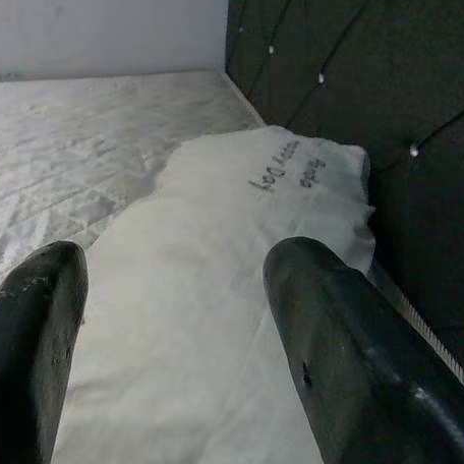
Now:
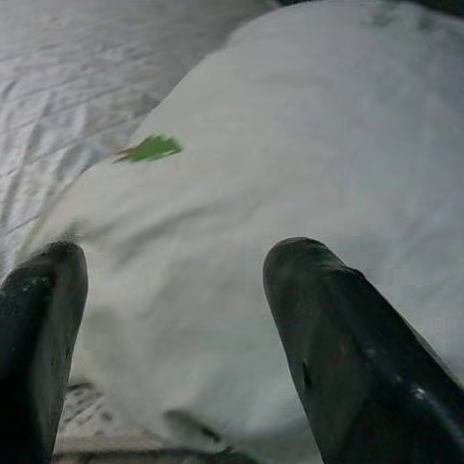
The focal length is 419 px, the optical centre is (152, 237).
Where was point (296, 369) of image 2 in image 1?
on the gripper
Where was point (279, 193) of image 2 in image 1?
[143, 377]
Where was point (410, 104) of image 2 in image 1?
[257, 289]
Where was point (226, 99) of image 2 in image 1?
[127, 269]
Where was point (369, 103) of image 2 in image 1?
[226, 288]
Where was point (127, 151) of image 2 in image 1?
hidden
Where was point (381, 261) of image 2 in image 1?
[204, 443]
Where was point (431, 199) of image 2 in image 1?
[246, 392]
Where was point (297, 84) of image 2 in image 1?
[179, 263]
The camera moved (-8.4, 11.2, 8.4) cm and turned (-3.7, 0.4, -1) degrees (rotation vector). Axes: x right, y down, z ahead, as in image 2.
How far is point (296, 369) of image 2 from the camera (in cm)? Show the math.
Match in image 1: it moves with the camera, so can't triangulate
Depth by eye ≈ 9.0 cm
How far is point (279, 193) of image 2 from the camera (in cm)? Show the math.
Match in image 1: (143, 377)
Lens distortion: small
Corrected for the turn = (143, 377) rotated by (3.7, -0.4, 1) degrees = (138, 347)
Parallax in y = 347 - 193 = 154 px
Pixels from centre = 347 - 237 = 110 px
Depth = (focal length * move down - pixels from centre * move ahead) / parallax = (419 * 11.2 - 110 * 8.4) / 154 = (4692.8 - 924) / 154 = 3768.8 / 154 = 24.5 cm
